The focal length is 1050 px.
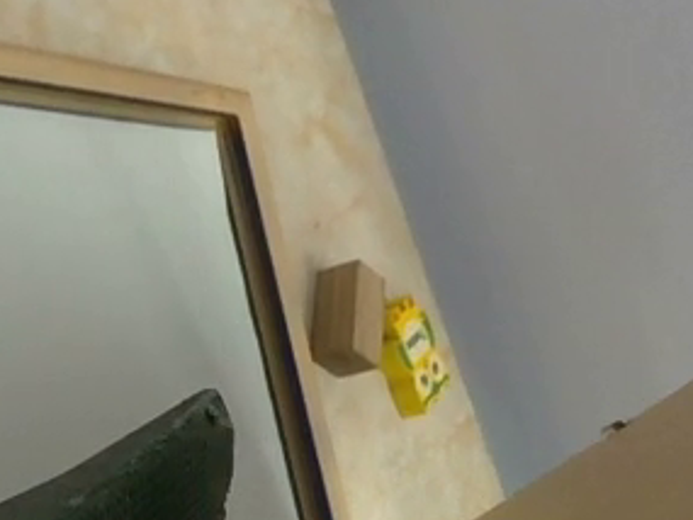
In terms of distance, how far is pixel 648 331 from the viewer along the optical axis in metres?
0.764

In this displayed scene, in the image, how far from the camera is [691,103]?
712mm

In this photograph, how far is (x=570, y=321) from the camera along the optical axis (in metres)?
0.789

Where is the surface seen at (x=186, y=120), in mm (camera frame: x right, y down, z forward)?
(-82, -74, 582)

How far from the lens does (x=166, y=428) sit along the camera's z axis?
0.430 ft

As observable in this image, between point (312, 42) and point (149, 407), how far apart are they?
306mm

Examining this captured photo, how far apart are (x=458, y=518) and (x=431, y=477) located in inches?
1.70

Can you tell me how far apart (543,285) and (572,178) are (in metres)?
0.087

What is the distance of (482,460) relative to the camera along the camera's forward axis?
2.487 feet

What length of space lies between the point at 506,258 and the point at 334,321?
8.88 inches

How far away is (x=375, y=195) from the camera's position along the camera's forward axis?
72.9 cm

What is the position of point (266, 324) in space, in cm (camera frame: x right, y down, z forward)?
(-4.1, 3.5, 58.9)

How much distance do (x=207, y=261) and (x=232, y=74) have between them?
12.5 cm

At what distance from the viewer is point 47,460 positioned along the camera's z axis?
44.8 centimetres

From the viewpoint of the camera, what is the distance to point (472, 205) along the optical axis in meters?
0.806

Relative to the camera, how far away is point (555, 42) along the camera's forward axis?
0.747 meters

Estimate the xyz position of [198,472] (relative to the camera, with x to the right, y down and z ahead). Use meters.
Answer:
(-0.018, 0.026, 0.134)
